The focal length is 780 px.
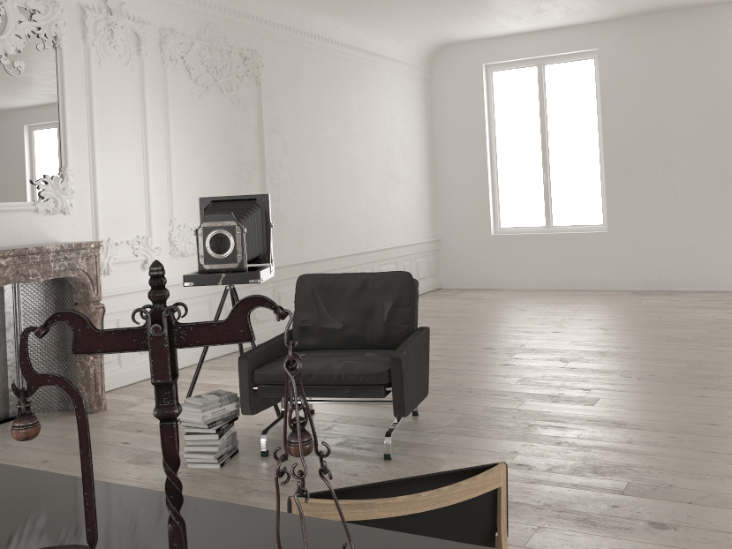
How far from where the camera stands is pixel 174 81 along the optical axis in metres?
7.09

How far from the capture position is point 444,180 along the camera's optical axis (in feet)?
40.0

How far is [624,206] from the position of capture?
1091cm

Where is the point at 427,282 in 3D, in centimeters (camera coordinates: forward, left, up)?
(1197, -94, -11)

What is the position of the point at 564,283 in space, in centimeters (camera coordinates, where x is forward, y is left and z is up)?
(1146, -291, -13)

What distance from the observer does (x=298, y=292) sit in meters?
5.29

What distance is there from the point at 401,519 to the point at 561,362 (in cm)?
495

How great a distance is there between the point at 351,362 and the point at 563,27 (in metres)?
8.24

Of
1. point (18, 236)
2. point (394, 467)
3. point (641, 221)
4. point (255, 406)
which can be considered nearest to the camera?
point (394, 467)

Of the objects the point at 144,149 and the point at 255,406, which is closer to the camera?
the point at 255,406

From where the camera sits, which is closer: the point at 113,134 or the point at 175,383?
the point at 175,383

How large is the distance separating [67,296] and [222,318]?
6.82 feet

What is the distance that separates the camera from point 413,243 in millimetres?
11461

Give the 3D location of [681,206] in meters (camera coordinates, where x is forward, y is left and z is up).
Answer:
(10.56, -4.30, 0.93)

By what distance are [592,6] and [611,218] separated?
2.99 m

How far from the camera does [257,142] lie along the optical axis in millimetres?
8200

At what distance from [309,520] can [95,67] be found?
5719mm

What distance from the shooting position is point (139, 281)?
677cm

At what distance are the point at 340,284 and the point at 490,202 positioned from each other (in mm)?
7078

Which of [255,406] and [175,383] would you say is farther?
[255,406]

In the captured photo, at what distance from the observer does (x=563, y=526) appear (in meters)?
3.46

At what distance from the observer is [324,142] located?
30.8 ft

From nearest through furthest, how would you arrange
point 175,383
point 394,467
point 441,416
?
point 175,383 → point 394,467 → point 441,416
